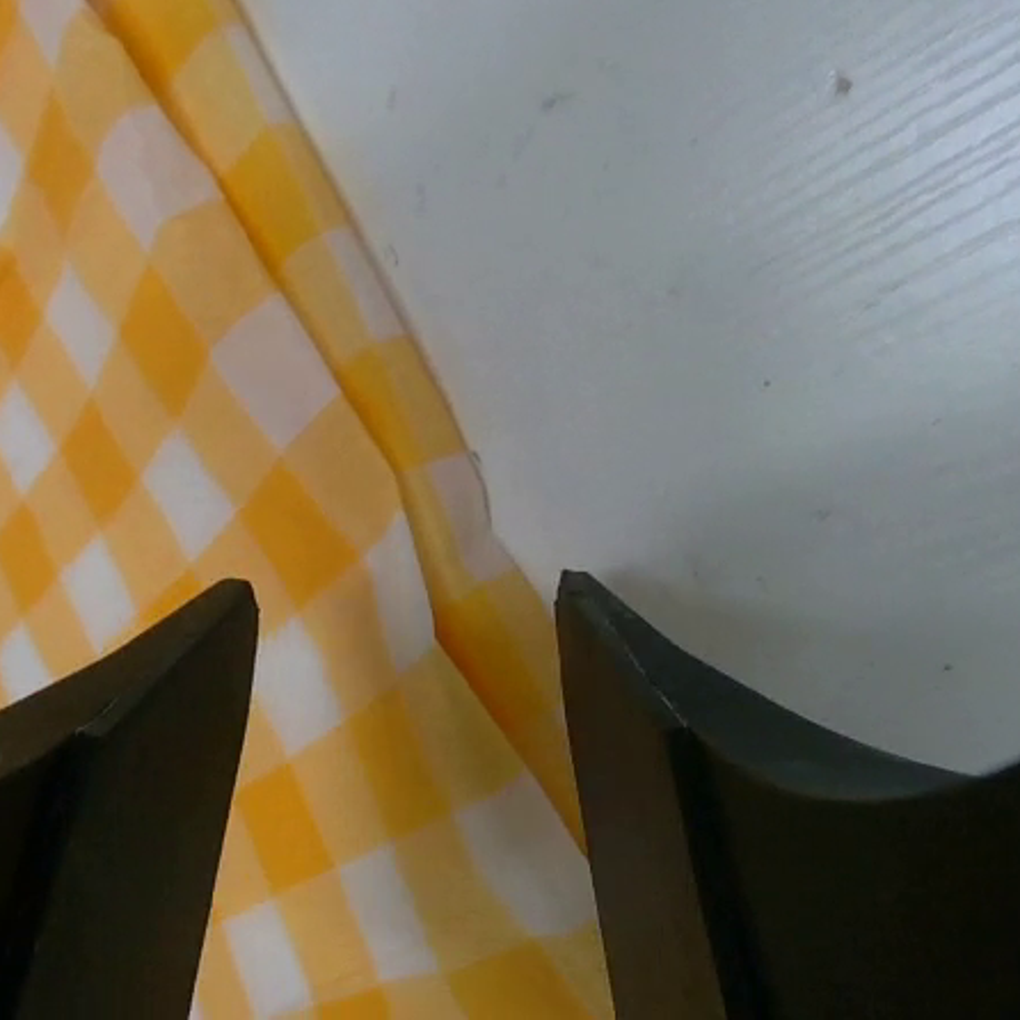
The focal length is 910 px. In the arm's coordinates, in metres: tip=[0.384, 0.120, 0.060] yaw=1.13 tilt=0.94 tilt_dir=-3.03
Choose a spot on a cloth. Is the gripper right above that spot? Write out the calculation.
Cloth: pixel (58, 355)
Going straight down, the gripper lands at: (497, 564)
Error right in the picture ≈ -0.125 m
Error up in the picture ≈ 0.042 m
Picture right, in the arm's axes = (cos(yaw), sin(yaw)) = (cos(1.13), sin(1.13)) = (0.427, 0.904)
Picture up, in the arm's axes = (-sin(yaw), cos(yaw)) = (-0.904, 0.427)
Move = error right * picture right + error up * picture up = -0.125 * (0.427, 0.904) + 0.042 * (-0.904, 0.427) = (-0.091, -0.095) m
Goal = tip + move = (0.384, 0.120) + (-0.091, -0.095) = (0.293, 0.025) m
Length of the move = sqrt((-0.091)^2 + (-0.095)^2) = 0.132 m
Lined up (within 0.02 m)? 0.132 >= 0.02, so no
